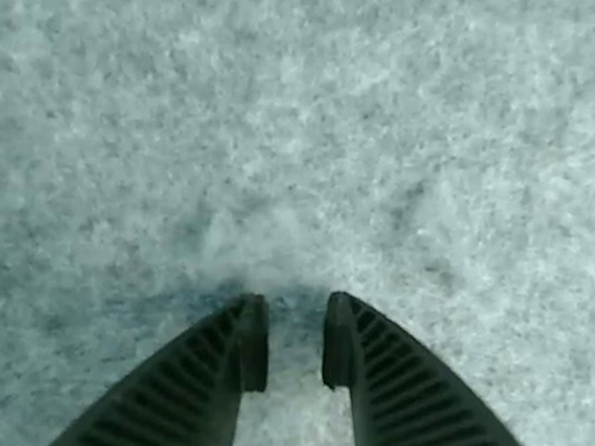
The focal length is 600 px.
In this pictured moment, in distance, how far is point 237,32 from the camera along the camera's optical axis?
0.382ft

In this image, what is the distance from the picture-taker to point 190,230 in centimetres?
12.1

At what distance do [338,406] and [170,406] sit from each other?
48 mm

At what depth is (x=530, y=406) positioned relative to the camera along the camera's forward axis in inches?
5.20

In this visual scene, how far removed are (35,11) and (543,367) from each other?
126 millimetres

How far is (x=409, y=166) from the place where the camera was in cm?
12.3

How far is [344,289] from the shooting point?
0.125 m

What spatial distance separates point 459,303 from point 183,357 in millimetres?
60

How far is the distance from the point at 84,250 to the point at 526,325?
3.64 inches

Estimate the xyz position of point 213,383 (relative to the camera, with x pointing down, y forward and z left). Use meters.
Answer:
(0.025, 0.096, 0.013)

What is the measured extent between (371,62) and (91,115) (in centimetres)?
5.6

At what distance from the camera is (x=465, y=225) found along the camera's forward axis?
0.412 ft

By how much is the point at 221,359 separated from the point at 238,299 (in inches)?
0.80

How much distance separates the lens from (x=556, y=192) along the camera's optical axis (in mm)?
126

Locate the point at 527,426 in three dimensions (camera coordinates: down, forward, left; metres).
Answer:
(0.044, 0.133, -0.050)

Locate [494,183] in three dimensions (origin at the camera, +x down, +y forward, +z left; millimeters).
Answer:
(-8, 125, -41)

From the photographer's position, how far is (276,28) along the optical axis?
0.384 feet

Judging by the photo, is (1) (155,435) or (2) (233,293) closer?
(1) (155,435)

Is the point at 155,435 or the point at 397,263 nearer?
the point at 155,435

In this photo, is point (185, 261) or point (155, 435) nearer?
point (155, 435)

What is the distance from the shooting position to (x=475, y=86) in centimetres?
12.2
